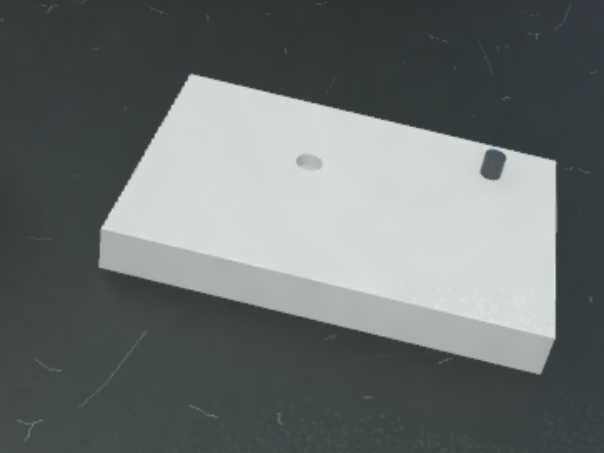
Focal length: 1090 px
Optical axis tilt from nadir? 51 deg
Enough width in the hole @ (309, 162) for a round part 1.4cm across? no
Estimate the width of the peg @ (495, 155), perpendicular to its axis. 0.7cm
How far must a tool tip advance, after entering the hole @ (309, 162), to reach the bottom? 0.4cm
